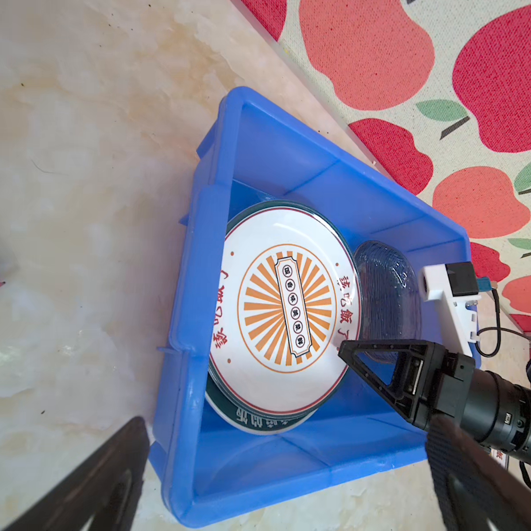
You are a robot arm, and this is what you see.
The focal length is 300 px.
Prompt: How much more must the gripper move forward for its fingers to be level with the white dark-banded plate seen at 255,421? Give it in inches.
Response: 3.9 inches

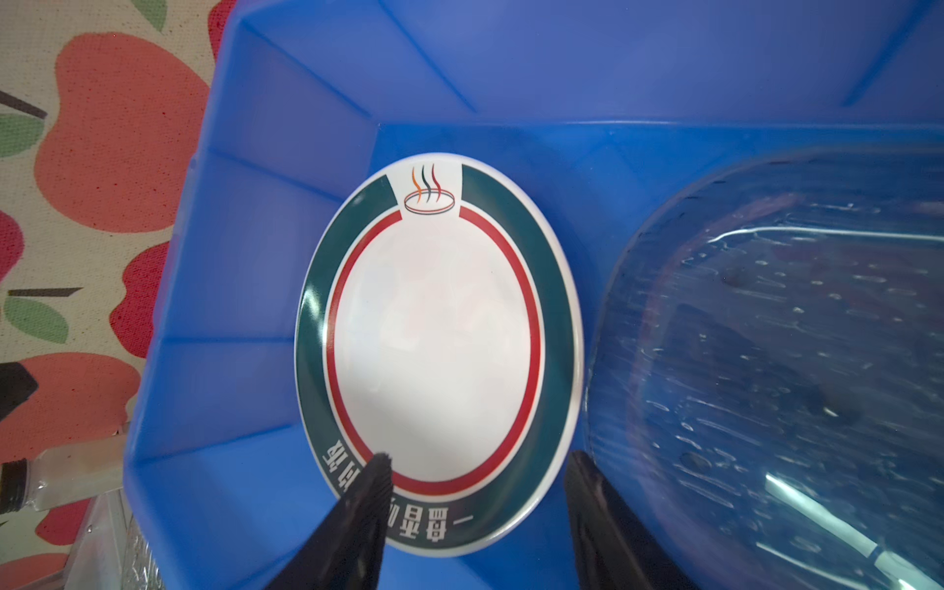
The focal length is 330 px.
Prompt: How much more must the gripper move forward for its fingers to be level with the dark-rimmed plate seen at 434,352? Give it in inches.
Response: 3.2 inches

